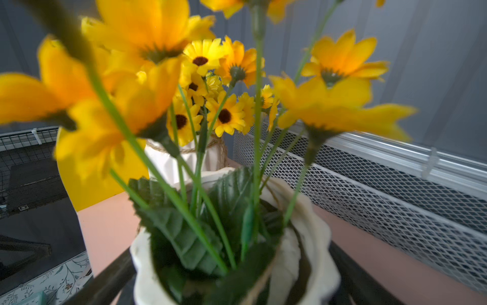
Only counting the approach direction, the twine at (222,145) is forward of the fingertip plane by 11.0 cm.
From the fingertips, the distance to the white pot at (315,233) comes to 4.4 cm.
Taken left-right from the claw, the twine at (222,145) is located 1.7 cm to the left.
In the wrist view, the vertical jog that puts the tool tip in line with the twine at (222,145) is 0.6 cm up.
